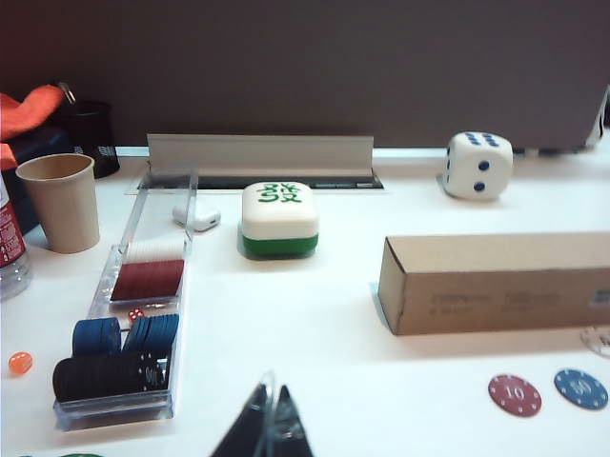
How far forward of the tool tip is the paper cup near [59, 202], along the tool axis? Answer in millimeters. 339 millimeters
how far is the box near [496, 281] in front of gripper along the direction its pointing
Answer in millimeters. 244 millimeters
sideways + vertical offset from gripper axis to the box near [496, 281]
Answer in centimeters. right by 16.5 centimeters / down by 14.2 centimeters
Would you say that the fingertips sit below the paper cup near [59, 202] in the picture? yes
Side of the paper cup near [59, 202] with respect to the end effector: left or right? left
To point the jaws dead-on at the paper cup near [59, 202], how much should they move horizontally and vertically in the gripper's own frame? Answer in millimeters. left by 255 millimeters / down by 113 millimeters
